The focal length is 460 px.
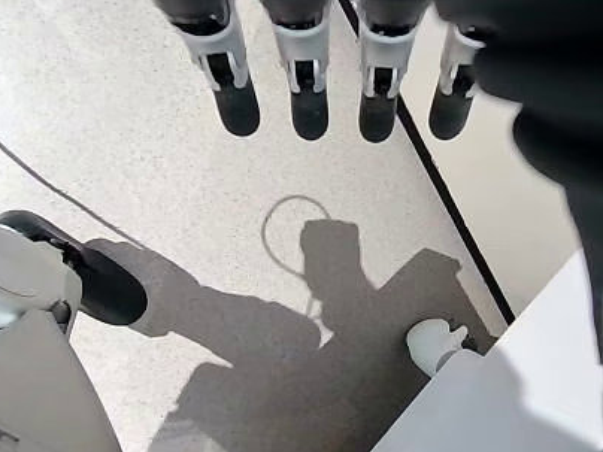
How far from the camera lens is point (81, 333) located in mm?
649

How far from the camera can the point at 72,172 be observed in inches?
24.71

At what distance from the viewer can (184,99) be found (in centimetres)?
66.9

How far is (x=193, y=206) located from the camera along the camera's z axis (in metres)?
0.682

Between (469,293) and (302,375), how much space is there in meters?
0.355

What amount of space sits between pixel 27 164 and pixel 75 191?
0.059m

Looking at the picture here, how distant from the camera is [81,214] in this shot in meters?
0.630

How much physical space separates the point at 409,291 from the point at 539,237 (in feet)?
0.769

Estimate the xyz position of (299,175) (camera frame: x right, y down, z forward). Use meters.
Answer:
(-0.002, -0.080, 0.739)

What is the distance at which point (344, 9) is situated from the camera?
0.753 meters

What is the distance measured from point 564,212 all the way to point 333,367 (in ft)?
1.423

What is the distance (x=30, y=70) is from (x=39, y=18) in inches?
2.51

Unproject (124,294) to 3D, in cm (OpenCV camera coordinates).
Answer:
(-23.5, 9.3, 63.0)

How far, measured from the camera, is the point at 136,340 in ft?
2.190

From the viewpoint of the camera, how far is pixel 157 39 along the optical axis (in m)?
0.655

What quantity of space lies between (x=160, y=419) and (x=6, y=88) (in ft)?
1.573

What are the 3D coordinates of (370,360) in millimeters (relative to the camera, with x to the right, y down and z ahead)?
(125, 240, 791)

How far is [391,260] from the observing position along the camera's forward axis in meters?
0.795
